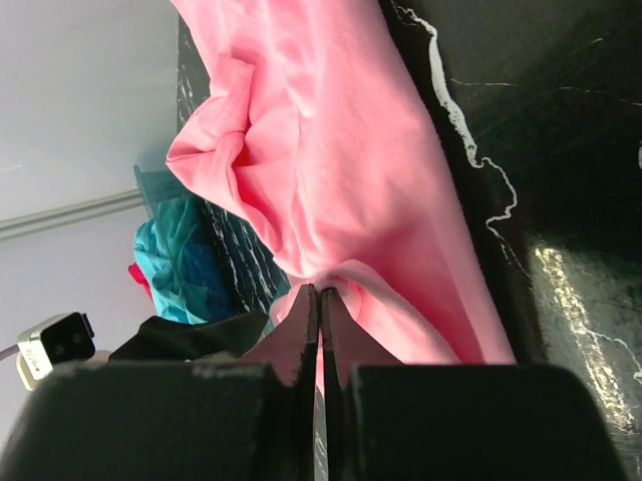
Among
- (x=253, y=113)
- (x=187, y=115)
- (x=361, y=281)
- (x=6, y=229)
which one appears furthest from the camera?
(x=6, y=229)

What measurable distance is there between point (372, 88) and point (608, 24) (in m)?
0.076

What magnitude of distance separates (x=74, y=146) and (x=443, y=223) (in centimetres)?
63.4

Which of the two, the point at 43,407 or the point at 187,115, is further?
the point at 187,115

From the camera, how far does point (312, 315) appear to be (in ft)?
0.370

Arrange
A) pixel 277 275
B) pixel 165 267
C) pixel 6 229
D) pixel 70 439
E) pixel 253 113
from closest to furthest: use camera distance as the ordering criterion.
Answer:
pixel 70 439, pixel 253 113, pixel 277 275, pixel 165 267, pixel 6 229

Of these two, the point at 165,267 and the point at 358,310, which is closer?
the point at 358,310

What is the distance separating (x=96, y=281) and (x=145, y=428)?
89.5 centimetres

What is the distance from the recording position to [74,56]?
42.8cm

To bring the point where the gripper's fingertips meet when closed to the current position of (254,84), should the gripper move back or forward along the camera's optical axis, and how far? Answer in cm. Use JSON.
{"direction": "forward", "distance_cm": 7.8}

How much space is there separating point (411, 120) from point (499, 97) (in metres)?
0.032

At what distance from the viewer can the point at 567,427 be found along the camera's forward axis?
1.22 inches

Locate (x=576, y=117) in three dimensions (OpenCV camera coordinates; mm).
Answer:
(67, -34, 104)

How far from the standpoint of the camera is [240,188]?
24.4cm

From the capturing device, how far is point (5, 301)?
0.735m

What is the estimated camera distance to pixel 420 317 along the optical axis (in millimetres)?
147

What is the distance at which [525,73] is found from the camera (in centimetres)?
11.3

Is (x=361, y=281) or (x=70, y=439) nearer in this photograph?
(x=70, y=439)

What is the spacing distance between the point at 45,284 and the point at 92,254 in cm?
10.0

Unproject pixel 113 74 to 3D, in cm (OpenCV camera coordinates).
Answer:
(-26.1, -21.1, 48.0)

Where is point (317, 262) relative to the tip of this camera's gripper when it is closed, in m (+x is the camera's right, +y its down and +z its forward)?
(-0.002, -0.011, 0.039)

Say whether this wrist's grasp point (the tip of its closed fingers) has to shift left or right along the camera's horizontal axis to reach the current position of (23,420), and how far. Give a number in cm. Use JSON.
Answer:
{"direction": "left", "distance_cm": 2.3}

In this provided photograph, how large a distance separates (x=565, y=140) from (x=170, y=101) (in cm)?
59.3

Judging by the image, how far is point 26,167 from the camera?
1.950ft

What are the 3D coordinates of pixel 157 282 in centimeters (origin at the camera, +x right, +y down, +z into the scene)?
(-26.7, 6.0, 62.7)

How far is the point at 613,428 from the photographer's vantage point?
12.2 centimetres

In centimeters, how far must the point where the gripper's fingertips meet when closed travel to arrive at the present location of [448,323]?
5.1
